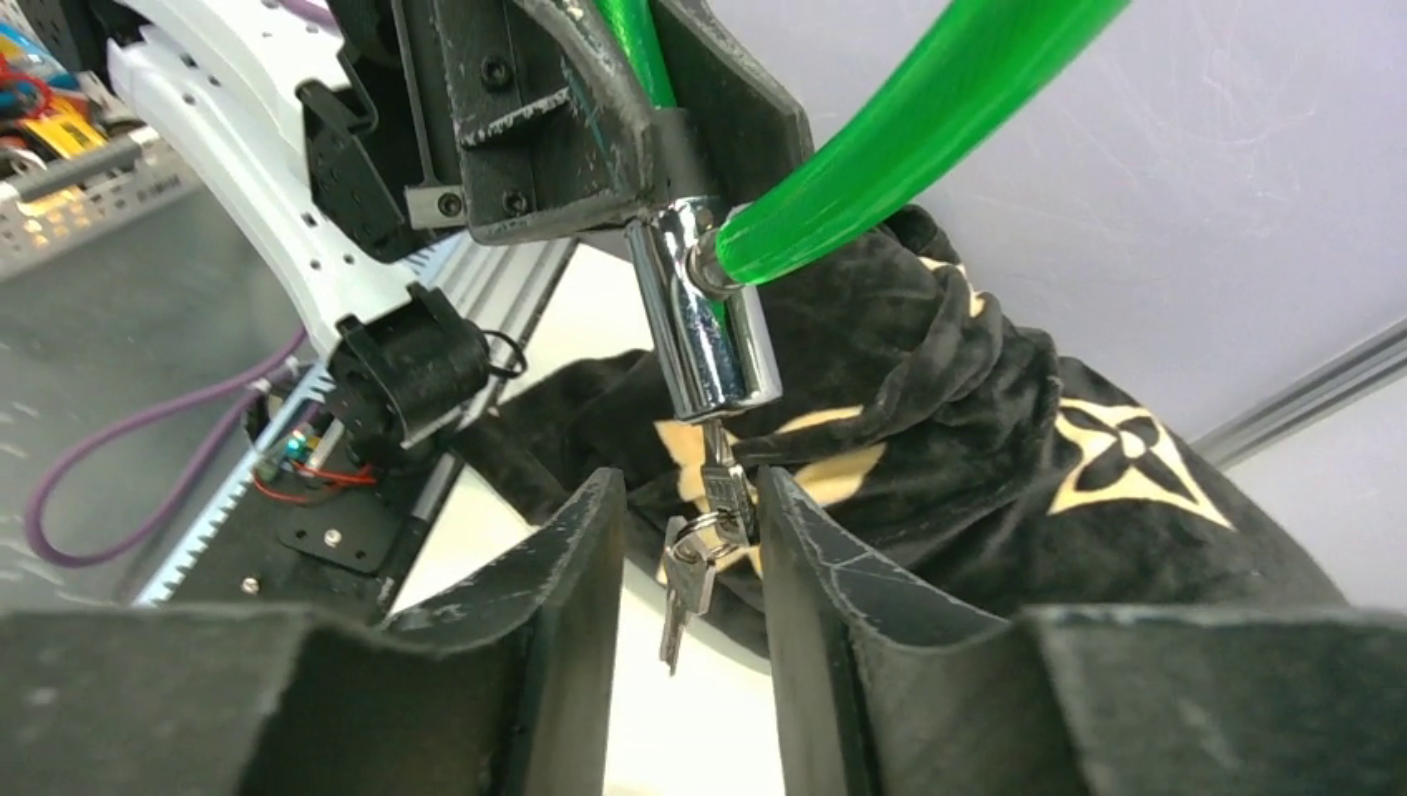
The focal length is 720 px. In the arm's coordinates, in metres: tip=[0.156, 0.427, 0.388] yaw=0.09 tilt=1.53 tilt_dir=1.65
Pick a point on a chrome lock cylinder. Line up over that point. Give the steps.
Chrome lock cylinder: pixel (710, 322)
Where the gripper would land: (692, 481)
Error right in the image ~ -0.009 m, after correcting for the viewing angle (in raw pixels, the point is right of the landing spot)
Error up in the image ~ 0.011 m
Image right, in the arm's axes = (cos(yaw), sin(yaw)) = (cos(0.09), sin(0.09)) = (0.996, 0.090)
Image up, in the arm's axes = (-sin(yaw), cos(yaw)) = (-0.090, 0.996)
Move = error right * image right + error up * image up = -0.009 * (0.996, 0.090) + 0.011 * (-0.090, 0.996) = (-0.010, 0.010) m
Target = tip + move = (0.156, 0.427) + (-0.010, 0.010) = (0.146, 0.437) m
Distance to move = sqrt((-0.010)**2 + 0.010**2) = 0.014 m
Lined up to begin with (within 0.02 m)? 0.014 < 0.02, so yes
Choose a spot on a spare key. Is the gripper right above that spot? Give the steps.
Spare key: pixel (681, 581)
Where the gripper would land: (692, 481)
Error right in the image ~ 0.000 m
Error up in the image ~ -0.019 m
Image right, in the arm's axes = (cos(yaw), sin(yaw)) = (cos(0.09), sin(0.09)) = (0.996, 0.090)
Image up, in the arm's axes = (-sin(yaw), cos(yaw)) = (-0.090, 0.996)
Move = error right * image right + error up * image up = 0.000 * (0.996, 0.090) + (-0.019) * (-0.090, 0.996) = (0.002, -0.019) m
Target = tip + move = (0.156, 0.427) + (0.002, -0.019) = (0.158, 0.408) m
Distance to move = sqrt(0.002**2 + (-0.019)**2) = 0.019 m
Lined up (within 0.02 m)? 0.019 < 0.02, so yes
